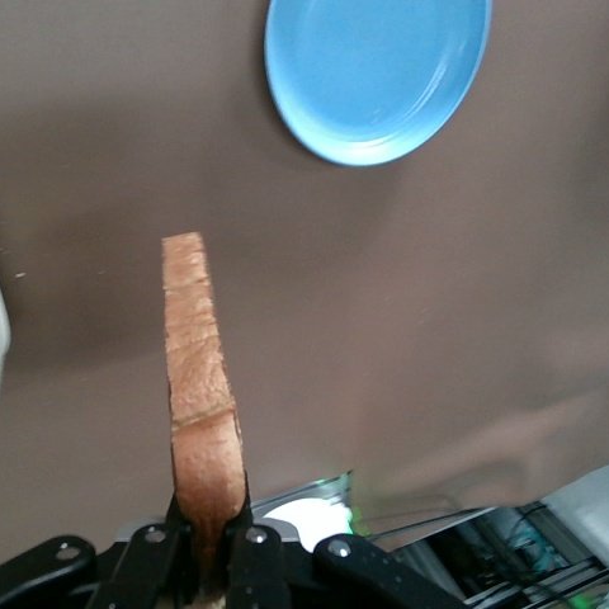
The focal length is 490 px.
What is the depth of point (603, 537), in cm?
104.8
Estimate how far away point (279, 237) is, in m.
0.474
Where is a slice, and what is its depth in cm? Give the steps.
Position in the image: (201, 400)
Edge pixels: (170, 419), (236, 413)
Span in the image = sqrt((236 - 170)^2 + (419 - 413)^2) = 66 px
Real span: about 1.7 cm
Distance from the camera = focal length * real span / span in the image = 490 * 1.7 / 66 = 12.6 cm
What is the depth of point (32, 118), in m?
0.356
